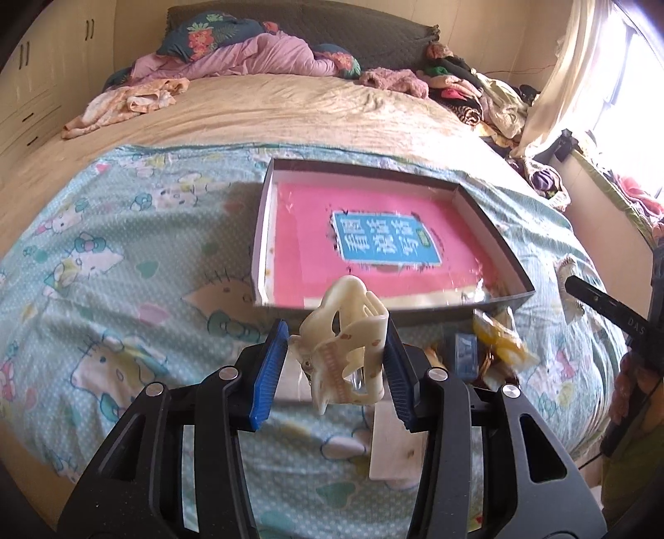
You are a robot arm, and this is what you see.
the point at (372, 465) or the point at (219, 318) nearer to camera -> The point at (372, 465)
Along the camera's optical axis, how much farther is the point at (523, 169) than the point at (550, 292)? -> 962 mm
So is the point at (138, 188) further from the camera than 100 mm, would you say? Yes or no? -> Yes
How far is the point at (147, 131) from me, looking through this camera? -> 439 mm
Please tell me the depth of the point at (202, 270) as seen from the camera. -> 224 mm
